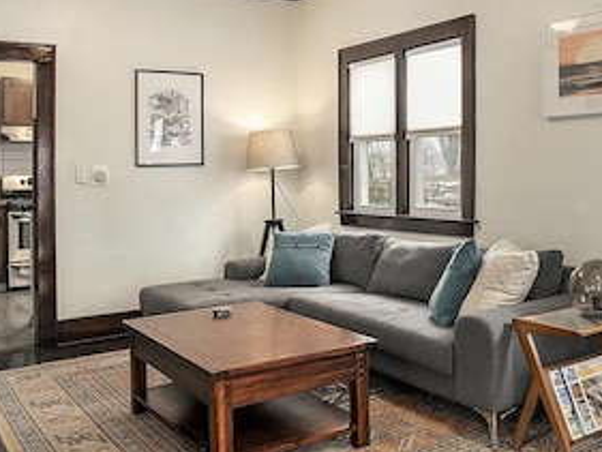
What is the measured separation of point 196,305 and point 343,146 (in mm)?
1757

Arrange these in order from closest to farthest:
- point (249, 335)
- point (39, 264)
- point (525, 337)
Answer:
point (525, 337) < point (249, 335) < point (39, 264)

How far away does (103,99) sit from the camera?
18.6ft

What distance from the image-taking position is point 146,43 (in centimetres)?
577

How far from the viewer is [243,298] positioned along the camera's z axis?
15.5ft

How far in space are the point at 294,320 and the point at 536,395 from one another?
4.26 ft

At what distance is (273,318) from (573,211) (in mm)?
1640

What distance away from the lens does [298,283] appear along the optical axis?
5033 millimetres

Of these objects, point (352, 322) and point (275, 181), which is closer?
point (352, 322)

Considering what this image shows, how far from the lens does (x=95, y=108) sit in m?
5.64

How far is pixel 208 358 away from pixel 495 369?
1.18m

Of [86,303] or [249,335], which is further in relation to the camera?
[86,303]

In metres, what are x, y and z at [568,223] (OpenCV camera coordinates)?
(1.40, -0.01, 3.72)

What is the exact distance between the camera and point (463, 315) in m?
3.21

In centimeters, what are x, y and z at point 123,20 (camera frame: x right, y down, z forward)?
(-127, -151, 568)

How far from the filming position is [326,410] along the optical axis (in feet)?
11.3

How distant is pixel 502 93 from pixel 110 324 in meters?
3.33

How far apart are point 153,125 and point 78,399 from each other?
7.64 feet

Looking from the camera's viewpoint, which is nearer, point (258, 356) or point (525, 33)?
point (258, 356)

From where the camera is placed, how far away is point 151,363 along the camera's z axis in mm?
3645

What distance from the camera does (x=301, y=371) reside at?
3.11 m

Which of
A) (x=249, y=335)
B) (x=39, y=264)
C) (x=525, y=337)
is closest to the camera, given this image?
(x=525, y=337)

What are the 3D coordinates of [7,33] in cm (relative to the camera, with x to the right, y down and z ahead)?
(-192, -130, 535)
